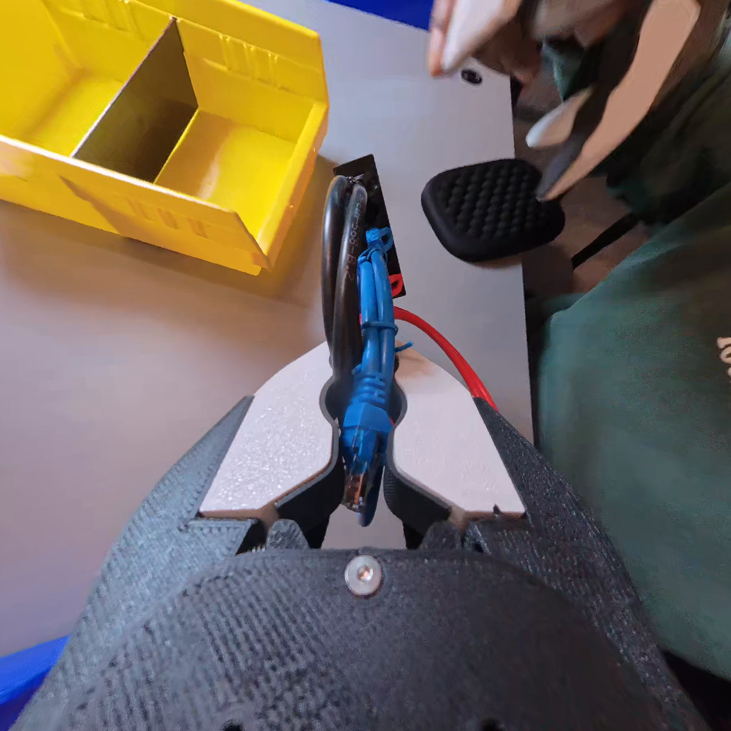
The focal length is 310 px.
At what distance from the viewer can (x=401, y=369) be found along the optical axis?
0.352 feet

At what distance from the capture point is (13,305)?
264 mm

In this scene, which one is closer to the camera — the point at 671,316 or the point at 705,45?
the point at 705,45

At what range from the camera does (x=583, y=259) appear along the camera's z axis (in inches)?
29.53

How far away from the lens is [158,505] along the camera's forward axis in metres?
0.064

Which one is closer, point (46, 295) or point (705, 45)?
point (705, 45)

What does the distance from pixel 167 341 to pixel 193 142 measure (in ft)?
0.766

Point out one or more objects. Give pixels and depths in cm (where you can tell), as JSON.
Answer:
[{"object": "red cord", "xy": [458, 361]}, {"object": "black switch", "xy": [375, 221], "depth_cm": 12.7}, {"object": "black cord", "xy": [331, 275]}, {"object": "blue ethernet cord", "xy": [372, 316]}, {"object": "grey table", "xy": [118, 356], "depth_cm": 26.8}, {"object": "yellow divided bin", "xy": [158, 118], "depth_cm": 30.1}]

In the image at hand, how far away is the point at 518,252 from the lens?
37.6 cm

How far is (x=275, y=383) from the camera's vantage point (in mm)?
99

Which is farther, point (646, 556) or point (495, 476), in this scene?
point (646, 556)

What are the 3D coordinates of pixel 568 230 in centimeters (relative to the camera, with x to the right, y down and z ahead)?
(93.8, -62.1, 141.4)

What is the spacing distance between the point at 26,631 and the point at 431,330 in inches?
14.36

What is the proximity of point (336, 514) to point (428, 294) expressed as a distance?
9.48 inches

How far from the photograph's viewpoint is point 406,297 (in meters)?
0.335

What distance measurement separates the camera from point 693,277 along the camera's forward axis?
0.795 ft

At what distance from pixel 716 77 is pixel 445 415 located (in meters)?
0.390

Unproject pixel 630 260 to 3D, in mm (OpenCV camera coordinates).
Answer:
(263, -104, 304)
